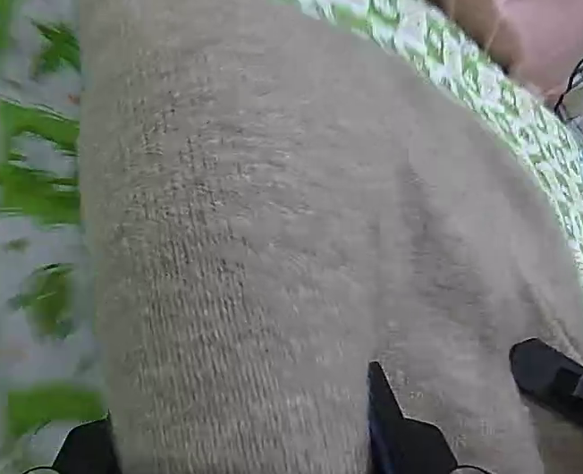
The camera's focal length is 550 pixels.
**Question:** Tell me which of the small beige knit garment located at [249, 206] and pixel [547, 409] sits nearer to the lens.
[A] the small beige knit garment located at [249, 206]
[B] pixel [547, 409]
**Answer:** A

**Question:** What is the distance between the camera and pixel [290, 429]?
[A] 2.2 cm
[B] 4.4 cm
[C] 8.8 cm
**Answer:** C

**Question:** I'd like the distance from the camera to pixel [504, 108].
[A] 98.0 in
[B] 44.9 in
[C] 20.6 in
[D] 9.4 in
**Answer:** C

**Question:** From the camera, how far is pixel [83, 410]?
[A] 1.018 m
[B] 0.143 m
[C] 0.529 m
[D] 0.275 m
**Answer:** B

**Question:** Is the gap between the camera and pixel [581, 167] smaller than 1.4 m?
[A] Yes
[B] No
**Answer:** A

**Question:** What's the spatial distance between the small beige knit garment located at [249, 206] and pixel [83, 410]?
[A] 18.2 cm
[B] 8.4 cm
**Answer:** B

